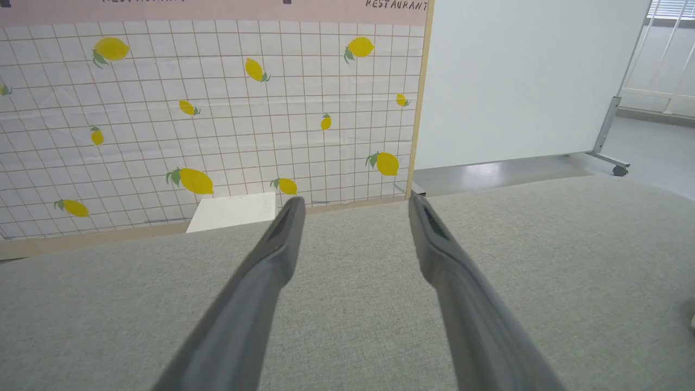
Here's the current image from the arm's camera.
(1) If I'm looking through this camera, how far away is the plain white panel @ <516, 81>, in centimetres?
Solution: 107.6 centimetres
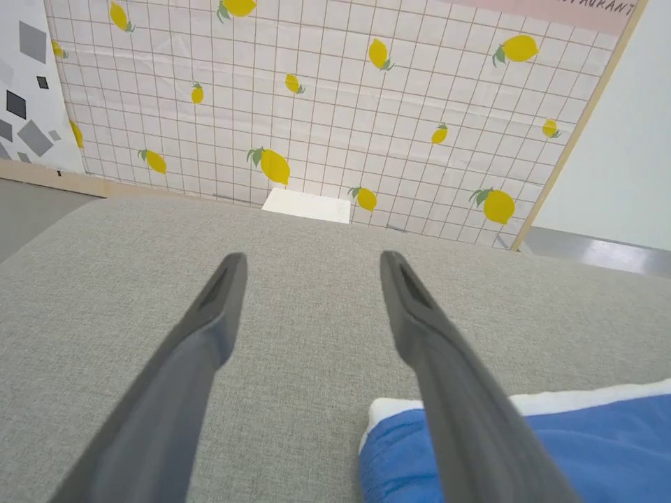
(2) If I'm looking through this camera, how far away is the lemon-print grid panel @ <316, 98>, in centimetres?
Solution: 79.3 centimetres
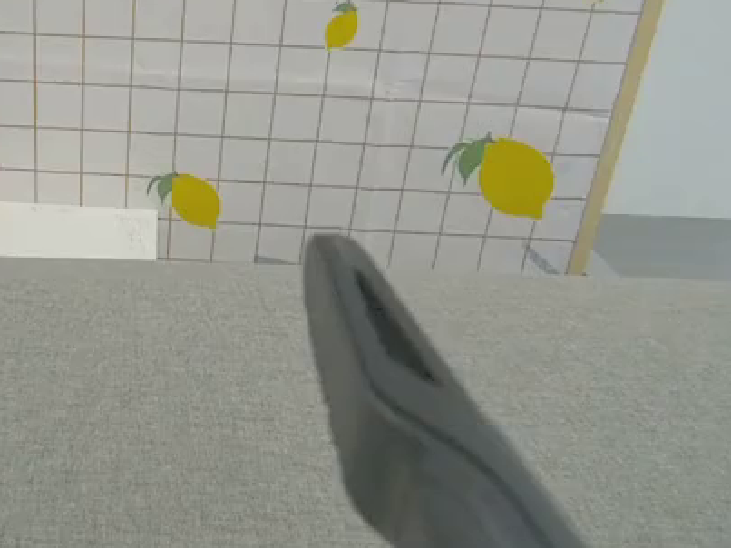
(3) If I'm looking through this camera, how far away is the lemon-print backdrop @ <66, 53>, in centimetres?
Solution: 84.5 centimetres
